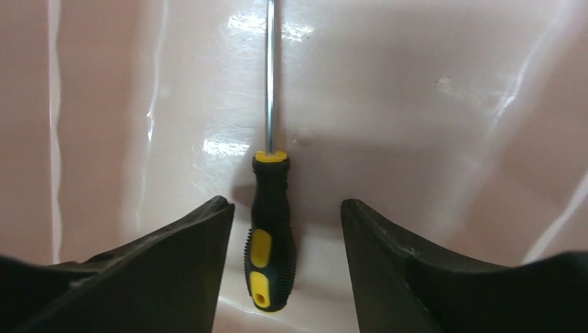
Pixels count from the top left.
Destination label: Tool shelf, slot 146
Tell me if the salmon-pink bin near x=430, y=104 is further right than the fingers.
Yes
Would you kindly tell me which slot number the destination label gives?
Slot 146
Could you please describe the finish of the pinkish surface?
Glossy, with bright reflections
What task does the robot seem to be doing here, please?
It seems to be reaching to pick up a screwdriver.
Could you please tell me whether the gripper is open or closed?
The gripper is open.
